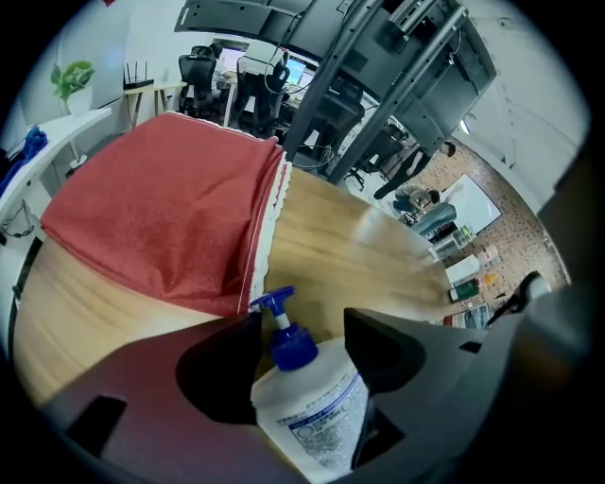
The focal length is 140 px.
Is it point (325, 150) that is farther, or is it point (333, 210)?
point (325, 150)

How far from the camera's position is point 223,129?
0.705ft

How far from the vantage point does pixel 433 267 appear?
1.236ft

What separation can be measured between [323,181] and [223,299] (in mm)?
281

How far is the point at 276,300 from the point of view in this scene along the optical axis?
0.320 feet

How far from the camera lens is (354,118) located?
87.2 centimetres

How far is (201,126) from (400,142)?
252.8 cm

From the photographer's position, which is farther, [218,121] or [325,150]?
[218,121]

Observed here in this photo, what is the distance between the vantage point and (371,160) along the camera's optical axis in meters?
2.00

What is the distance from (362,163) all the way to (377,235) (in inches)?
91.17

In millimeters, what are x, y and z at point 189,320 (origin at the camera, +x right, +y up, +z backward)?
(-88, -63, -87)

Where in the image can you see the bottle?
(312, 411)

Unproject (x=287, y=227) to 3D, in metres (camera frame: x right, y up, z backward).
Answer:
(-0.018, 0.017, -0.180)

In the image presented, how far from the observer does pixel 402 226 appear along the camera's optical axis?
0.40 metres

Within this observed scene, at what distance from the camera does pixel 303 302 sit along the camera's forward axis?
0.453 ft

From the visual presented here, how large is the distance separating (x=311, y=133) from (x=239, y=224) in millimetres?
1355

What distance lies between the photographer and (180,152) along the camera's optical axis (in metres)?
0.16

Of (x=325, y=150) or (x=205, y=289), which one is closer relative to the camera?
(x=205, y=289)
